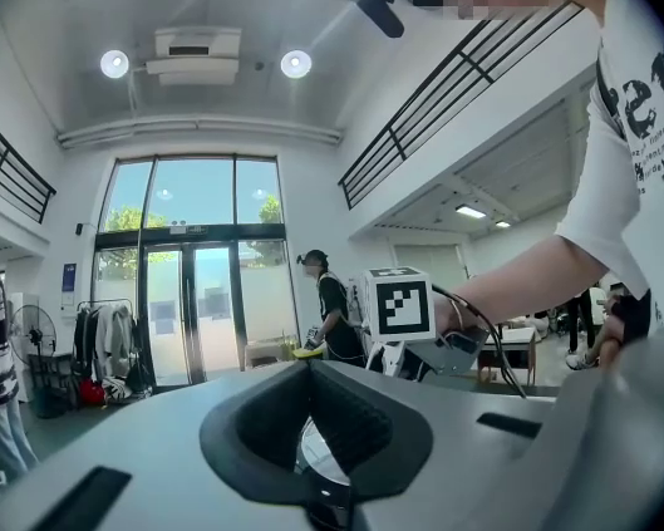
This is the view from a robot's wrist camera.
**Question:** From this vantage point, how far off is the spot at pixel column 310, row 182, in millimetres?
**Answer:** Maybe 4111 millimetres.

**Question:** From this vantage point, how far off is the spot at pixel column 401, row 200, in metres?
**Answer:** Roughly 2.811 metres from the viewpoint.

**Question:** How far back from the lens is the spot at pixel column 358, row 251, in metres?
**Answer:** About 4.198 metres.

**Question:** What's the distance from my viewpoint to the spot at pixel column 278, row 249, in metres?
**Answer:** Roughly 3.610 metres from the viewpoint.

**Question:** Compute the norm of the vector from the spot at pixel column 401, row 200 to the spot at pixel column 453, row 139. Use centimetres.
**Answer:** About 112.3 centimetres.

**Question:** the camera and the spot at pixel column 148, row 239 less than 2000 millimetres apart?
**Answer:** no

